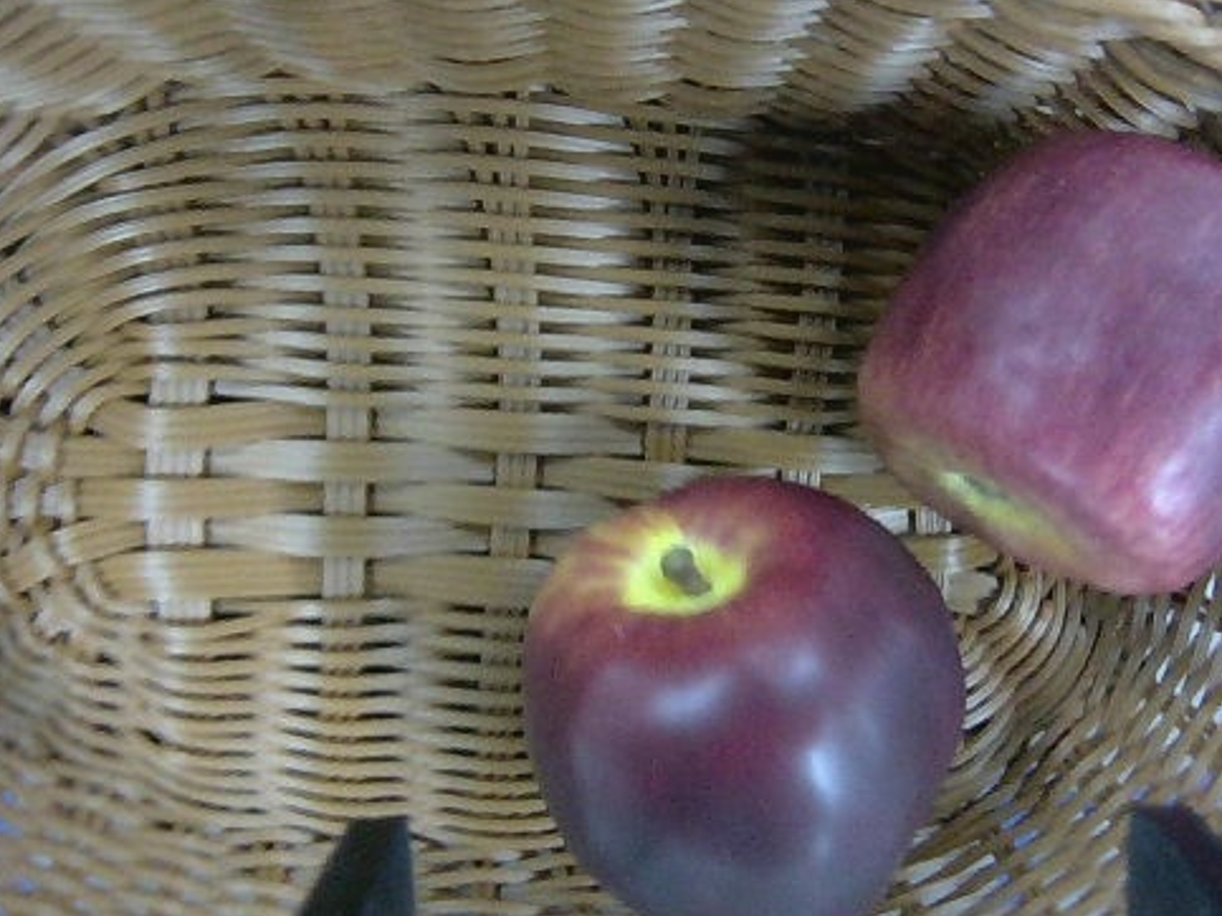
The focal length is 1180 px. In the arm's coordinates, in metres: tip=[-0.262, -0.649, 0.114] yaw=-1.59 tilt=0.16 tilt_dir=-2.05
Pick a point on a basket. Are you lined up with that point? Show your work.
Basket: at (375, 193)
Where the gripper would land: (732, 767)
Error right in the picture ≈ -0.056 m
Error up in the picture ≈ 0.089 m
Picture right, in the arm's axes = (cos(yaw), sin(yaw)) = (cos(-1.59), sin(-1.59)) = (-0.019, -1.000)
Picture up, in the arm's axes = (-sin(yaw), cos(yaw)) = (1.000, -0.019)
Move = error right * picture right + error up * picture up = -0.056 * (-0.019, -1.000) + 0.089 * (1.000, -0.019) = (0.090, 0.054) m
Target = tip + move = (-0.262, -0.649) + (0.090, 0.054) = (-0.172, -0.595) m
Length of the move = sqrt(0.090^2 + 0.054^2) = 0.105 m
Lined up (within 0.02 m)? 0.105 >= 0.02, so no
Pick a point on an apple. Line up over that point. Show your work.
Apple: at (747, 669)
Where the gripper would land: (732, 767)
Error right in the picture ≈ 0.003 m
Error up in the picture ≈ 0.014 m
Picture right, in the arm's axes = (cos(yaw), sin(yaw)) = (cos(-1.59), sin(-1.59)) = (-0.019, -1.000)
Picture up, in the arm's axes = (-sin(yaw), cos(yaw)) = (1.000, -0.019)
Move = error right * picture right + error up * picture up = 0.003 * (-0.019, -1.000) + 0.014 * (1.000, -0.019) = (0.014, -0.003) m
Target = tip + move = (-0.262, -0.649) + (0.014, -0.003) = (-0.248, -0.652) m
Length of the move = sqrt(0.014^2 + (-0.003)^2) = 0.014 m
Lined up already (within 0.02 m)? 0.014 < 0.02, so yes
